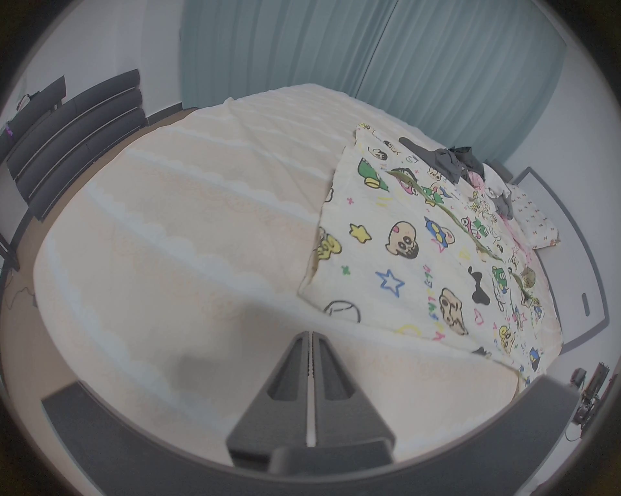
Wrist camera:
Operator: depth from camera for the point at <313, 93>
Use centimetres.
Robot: Around 56.4 centimetres
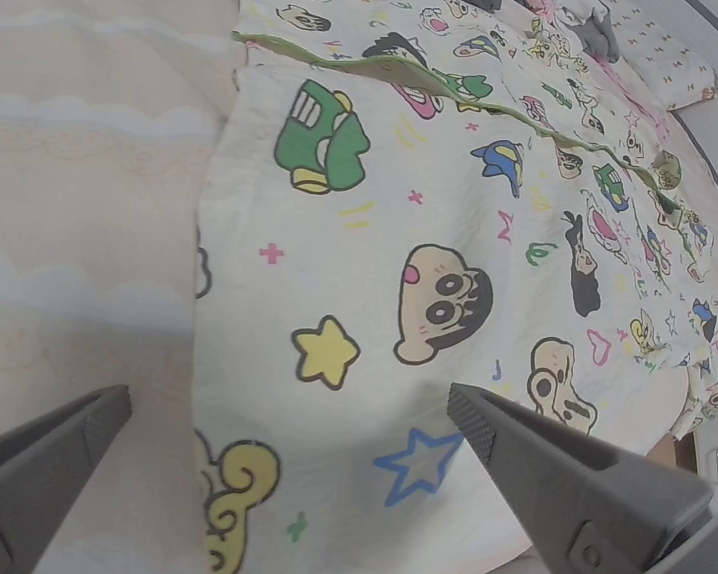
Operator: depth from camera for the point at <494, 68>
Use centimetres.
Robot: Around 24.0 centimetres
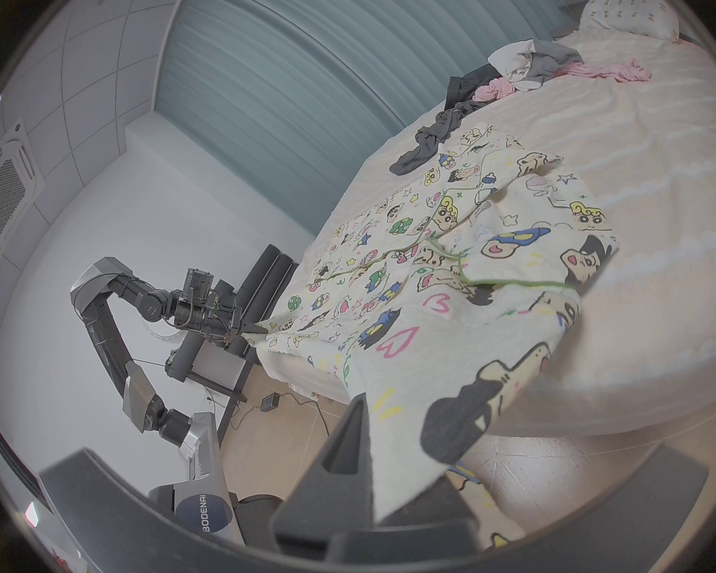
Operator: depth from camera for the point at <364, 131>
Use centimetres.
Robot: Around 144.2 centimetres
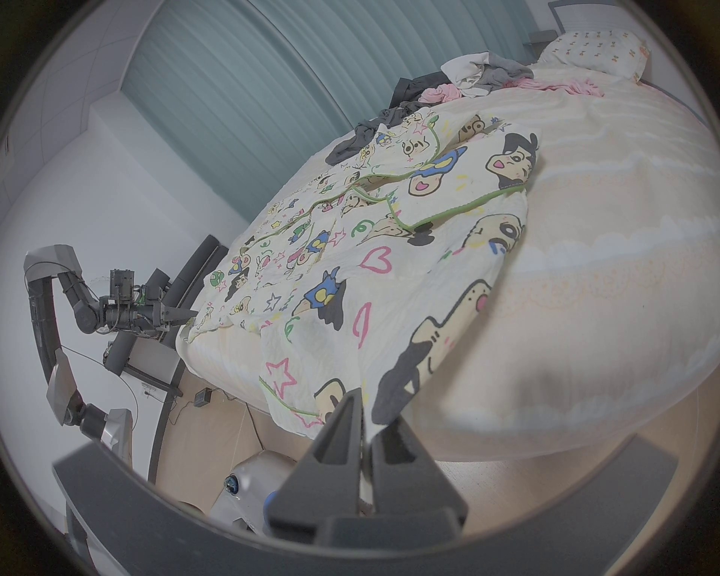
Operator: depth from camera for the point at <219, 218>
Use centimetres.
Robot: Around 183.6 centimetres
